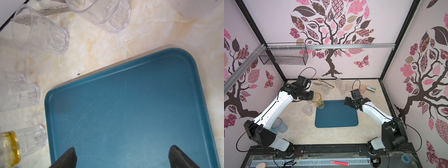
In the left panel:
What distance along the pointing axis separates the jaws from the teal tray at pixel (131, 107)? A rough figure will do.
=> 12 cm or so.
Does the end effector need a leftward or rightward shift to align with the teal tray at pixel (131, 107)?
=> From what I can see, right.
